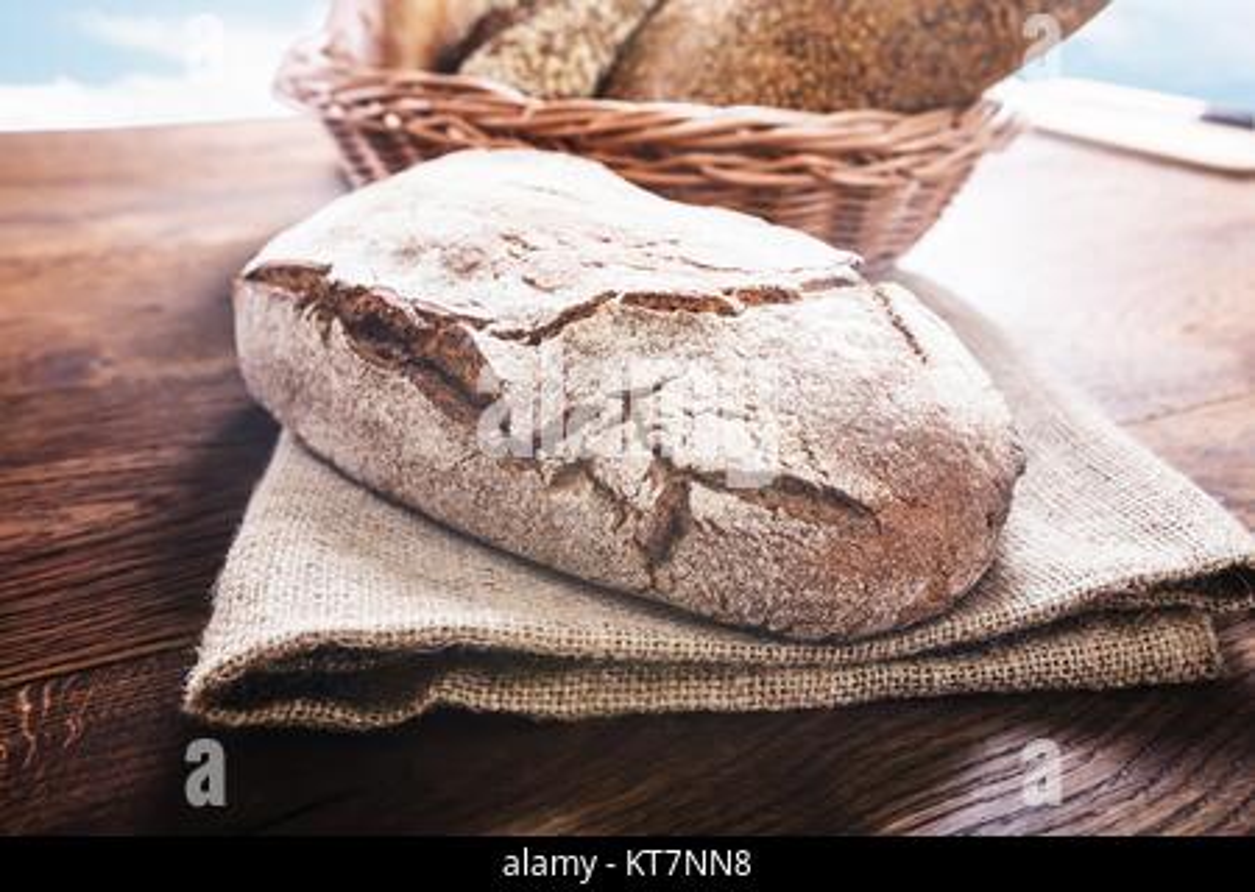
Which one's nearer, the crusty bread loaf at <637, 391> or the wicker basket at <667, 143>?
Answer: The crusty bread loaf.
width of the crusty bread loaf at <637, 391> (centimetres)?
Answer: 13.1 centimetres.
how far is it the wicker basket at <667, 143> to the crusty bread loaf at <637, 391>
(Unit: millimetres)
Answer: 193 millimetres.
